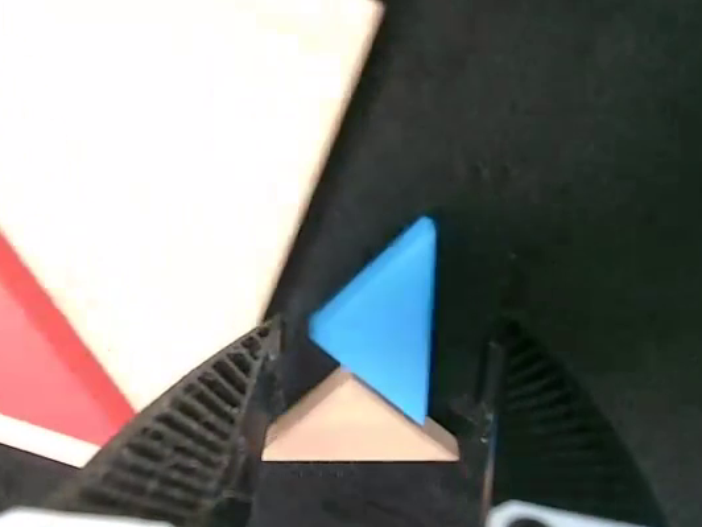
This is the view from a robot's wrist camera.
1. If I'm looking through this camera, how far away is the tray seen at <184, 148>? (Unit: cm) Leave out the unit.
11.2
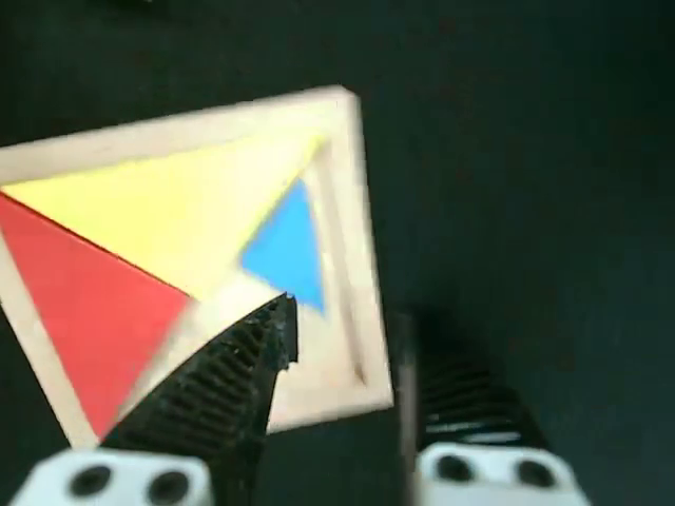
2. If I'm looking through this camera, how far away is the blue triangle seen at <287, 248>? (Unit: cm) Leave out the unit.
16.8
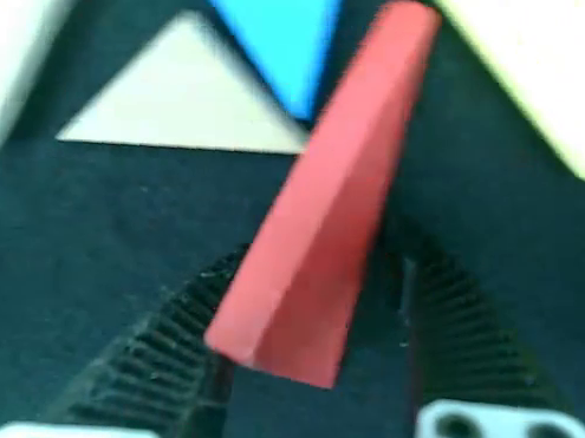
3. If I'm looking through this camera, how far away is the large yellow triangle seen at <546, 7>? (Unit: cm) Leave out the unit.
8.8
